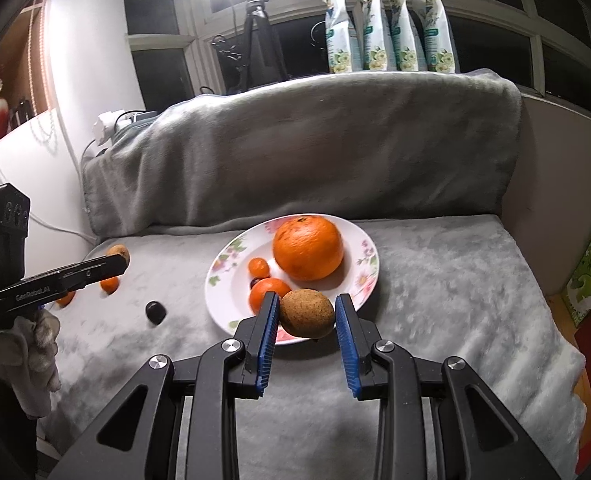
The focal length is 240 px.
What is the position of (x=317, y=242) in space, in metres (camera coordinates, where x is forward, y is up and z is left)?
(0.221, -0.002, -0.020)

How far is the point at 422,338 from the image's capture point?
0.17 meters

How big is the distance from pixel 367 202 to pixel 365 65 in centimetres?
27.7

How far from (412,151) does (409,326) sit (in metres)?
0.20

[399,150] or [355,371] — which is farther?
[399,150]

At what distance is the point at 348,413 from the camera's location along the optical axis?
137 mm

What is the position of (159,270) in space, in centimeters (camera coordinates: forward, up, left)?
(33.1, -4.6, 21.0)

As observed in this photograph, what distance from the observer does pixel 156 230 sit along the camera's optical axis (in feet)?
1.40

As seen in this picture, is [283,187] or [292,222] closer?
[292,222]

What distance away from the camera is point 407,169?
0.27 meters

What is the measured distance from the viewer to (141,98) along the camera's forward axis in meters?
0.56

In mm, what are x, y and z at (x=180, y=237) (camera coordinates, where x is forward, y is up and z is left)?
(393, 4, 203)

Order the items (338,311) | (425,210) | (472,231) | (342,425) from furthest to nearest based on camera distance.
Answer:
(425,210), (472,231), (342,425), (338,311)

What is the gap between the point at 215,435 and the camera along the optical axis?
4.2cm

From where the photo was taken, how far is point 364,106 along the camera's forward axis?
9.27 inches

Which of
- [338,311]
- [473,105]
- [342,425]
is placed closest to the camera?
[338,311]

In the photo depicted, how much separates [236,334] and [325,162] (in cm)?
25.0

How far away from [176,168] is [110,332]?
0.27m

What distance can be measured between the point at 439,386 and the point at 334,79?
28.8 cm

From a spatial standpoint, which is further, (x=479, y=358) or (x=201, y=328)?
(x=201, y=328)

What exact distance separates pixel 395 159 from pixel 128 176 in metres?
0.43

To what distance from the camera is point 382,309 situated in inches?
8.10

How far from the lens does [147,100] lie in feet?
2.11
